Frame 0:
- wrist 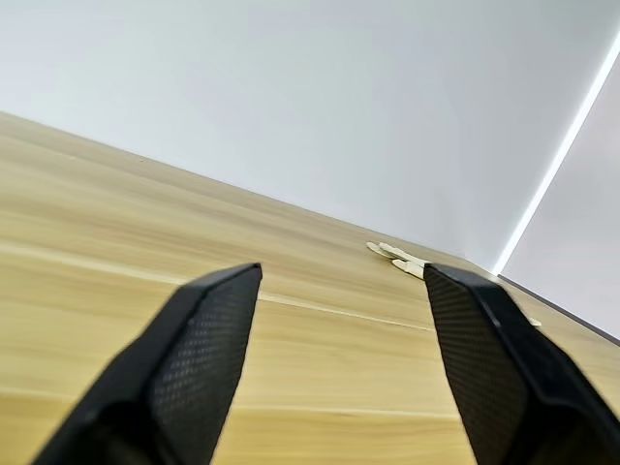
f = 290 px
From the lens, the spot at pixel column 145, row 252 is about 10.2 in away.
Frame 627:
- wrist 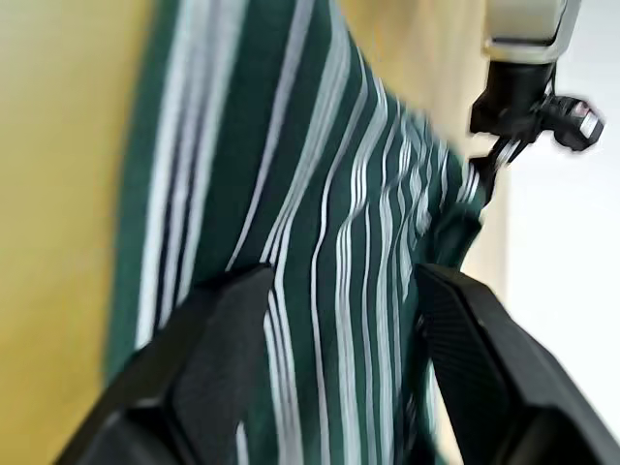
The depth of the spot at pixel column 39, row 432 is 2.9 in.
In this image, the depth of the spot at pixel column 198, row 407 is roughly 2.5 in.
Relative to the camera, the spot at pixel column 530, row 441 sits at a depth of 2.0 in.
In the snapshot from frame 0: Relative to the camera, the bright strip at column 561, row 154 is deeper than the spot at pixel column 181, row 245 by 19.0 in.
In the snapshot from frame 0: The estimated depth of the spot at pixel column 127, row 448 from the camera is 2.0 in.
